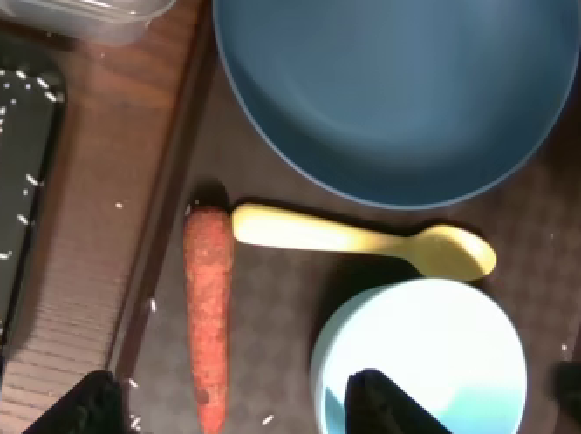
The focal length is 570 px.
Looking at the blue plate at (396, 4) and the carrot, the one lying farther from the gripper's fingertips is the blue plate.
The position of the smooth yellow spoon at (447, 251), relative to the blue plate at (396, 4) in the camera's left/right, up/down and forward/back directions, is 29 mm to the right, 146 mm down and 1 mm back.
Left/right direction to push the light blue bowl at (424, 330) to the carrot: left.
The vertical direction in the picture that takes the blue plate at (396, 4) to the light blue bowl at (424, 330) is down.
